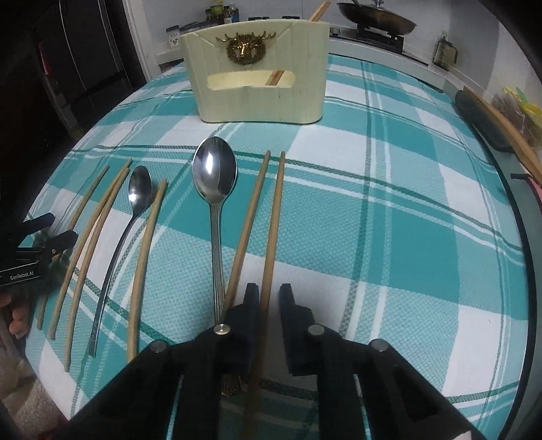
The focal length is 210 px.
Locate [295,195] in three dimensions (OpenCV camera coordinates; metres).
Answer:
(0.023, -0.032, 0.166)

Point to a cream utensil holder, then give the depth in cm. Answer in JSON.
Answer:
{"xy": [257, 81], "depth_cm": 17.6}

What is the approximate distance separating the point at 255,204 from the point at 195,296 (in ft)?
0.266

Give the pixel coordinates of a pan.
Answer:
(376, 17)

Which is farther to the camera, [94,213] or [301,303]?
[94,213]

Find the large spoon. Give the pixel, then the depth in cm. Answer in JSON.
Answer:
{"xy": [214, 176], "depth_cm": 16.1}

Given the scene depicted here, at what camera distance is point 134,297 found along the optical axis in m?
0.125

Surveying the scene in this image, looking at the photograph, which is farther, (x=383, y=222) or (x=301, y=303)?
(x=383, y=222)

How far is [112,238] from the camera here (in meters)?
0.157

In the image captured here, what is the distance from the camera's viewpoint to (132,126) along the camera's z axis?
268 mm

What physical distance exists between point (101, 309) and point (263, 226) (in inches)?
6.05

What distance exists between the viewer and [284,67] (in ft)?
0.515

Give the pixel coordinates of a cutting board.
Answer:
[501, 135]

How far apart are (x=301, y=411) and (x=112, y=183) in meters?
0.280

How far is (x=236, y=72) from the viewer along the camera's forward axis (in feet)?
0.550

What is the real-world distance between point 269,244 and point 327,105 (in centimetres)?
22.9

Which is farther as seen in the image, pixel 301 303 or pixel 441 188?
pixel 441 188

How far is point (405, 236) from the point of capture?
0.459ft

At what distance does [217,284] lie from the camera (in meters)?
0.132

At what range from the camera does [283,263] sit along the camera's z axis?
0.137 metres

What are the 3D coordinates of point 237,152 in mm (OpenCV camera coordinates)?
(-31, -83, 197)
